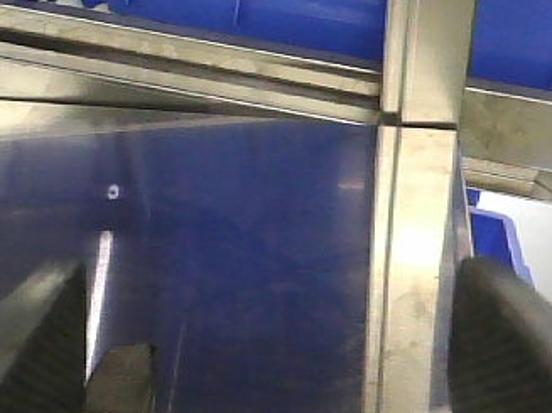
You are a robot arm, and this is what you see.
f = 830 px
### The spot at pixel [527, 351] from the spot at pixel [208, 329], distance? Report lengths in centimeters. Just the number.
39.9

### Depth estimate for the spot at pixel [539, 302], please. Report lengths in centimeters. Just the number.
10.3

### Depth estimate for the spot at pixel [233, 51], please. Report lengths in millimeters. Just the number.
717

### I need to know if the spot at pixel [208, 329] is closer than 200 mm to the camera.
no

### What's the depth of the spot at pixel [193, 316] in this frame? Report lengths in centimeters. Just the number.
49.5

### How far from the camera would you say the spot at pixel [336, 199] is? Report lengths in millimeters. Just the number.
591

